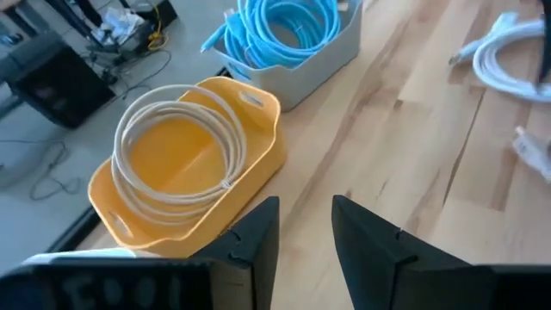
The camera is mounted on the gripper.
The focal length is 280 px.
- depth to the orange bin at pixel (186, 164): 383 mm
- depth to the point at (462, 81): 340 mm
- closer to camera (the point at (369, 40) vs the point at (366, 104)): the point at (366, 104)
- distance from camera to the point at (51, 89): 2122 mm
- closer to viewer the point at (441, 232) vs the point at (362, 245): the point at (362, 245)
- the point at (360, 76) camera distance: 400 mm
